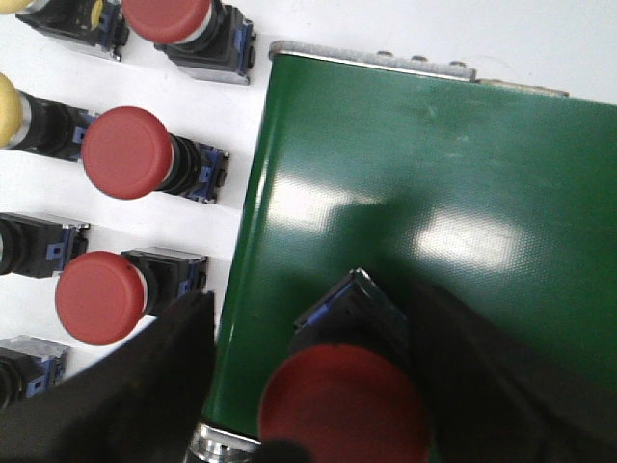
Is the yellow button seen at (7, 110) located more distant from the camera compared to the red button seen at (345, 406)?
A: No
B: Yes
B
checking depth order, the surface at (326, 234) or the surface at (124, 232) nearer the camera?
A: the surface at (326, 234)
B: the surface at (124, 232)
A
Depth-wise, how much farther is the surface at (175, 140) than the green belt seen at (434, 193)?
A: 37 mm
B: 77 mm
A
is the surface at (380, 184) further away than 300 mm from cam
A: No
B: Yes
A
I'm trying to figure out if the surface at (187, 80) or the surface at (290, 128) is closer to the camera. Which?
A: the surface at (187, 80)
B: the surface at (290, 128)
B
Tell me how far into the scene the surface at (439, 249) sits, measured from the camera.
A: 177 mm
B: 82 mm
A
